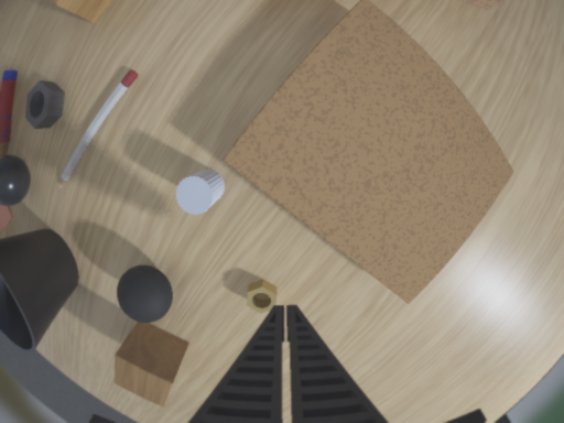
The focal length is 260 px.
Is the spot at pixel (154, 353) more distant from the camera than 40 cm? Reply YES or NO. NO
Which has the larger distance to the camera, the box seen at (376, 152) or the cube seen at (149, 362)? the cube
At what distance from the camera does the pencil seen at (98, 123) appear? 13.4 cm
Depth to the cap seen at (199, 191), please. 12.4 cm
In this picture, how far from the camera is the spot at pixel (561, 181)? 14.7 cm
